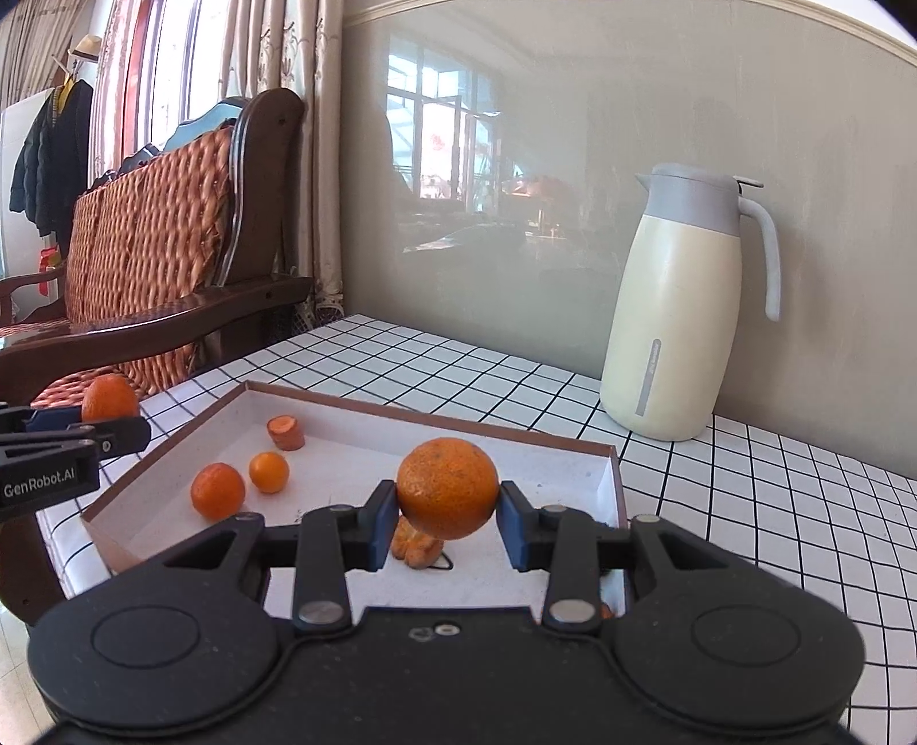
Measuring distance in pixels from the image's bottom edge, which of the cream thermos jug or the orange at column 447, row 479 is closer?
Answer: The orange.
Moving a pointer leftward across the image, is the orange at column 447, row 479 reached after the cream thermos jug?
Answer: Yes.
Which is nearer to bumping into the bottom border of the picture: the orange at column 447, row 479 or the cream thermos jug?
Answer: The orange.
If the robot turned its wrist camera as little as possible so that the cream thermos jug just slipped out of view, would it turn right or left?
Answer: Left.
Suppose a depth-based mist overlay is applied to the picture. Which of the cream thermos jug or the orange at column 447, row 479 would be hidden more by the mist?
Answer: The cream thermos jug.
